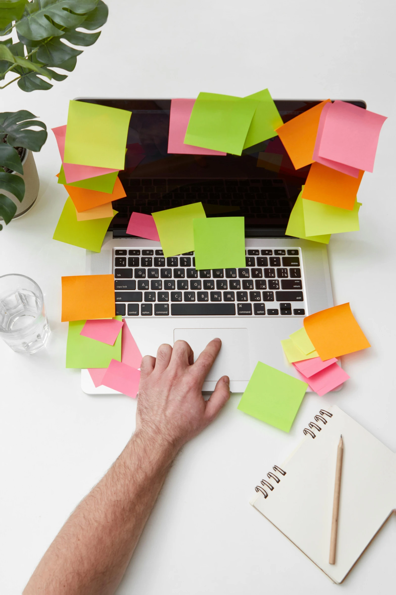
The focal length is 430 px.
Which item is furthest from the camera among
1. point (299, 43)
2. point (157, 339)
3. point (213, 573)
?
point (299, 43)

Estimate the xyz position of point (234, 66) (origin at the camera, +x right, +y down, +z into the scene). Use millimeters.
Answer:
(81, -509, 943)

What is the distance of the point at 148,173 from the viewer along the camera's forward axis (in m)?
0.71

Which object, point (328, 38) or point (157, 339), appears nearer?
point (157, 339)

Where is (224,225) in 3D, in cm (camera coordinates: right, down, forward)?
(5, -13, 78)

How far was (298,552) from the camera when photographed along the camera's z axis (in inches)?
24.7

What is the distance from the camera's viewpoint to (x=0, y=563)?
615mm

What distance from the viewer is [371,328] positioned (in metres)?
0.77

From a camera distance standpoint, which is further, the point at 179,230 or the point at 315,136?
the point at 179,230

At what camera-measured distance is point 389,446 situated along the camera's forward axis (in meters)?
0.69

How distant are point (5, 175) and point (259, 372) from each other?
50 centimetres

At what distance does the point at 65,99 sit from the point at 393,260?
2.43 ft

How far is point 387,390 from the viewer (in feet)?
2.38

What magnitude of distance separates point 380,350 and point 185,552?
18.0 inches

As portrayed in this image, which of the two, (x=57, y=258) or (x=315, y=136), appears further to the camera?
(x=57, y=258)

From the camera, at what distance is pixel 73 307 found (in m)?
0.75

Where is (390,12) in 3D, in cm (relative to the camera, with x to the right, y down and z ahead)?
(45, -67, 100)

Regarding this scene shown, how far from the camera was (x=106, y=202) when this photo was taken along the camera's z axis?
2.45 feet

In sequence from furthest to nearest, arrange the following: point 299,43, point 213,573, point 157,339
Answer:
point 299,43 > point 157,339 > point 213,573

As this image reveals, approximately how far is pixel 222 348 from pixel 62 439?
297 millimetres

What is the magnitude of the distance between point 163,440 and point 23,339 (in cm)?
28

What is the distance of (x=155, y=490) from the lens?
0.64m

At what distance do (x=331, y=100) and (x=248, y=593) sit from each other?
0.82m
